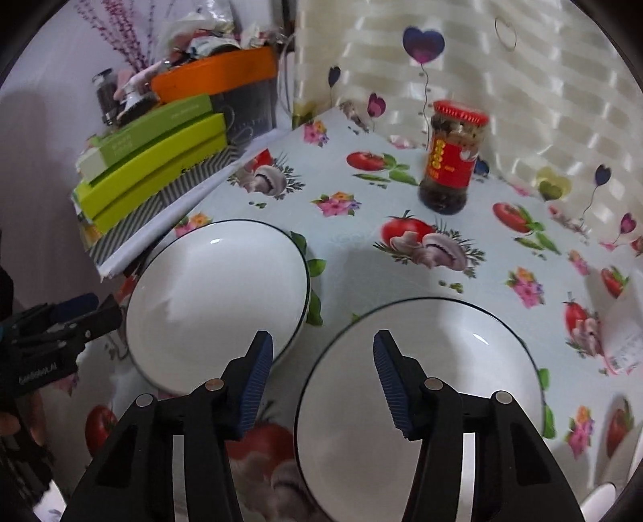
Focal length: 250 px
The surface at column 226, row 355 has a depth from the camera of 7 in.
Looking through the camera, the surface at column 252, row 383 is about 3 in away.
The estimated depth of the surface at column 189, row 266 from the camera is 9 in.
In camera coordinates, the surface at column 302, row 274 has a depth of 8 in.
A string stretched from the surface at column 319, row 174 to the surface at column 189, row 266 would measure 9 in.
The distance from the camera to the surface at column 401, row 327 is 7 in.
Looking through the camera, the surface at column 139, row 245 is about 12 in away.
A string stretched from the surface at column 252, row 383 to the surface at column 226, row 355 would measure 5 in.
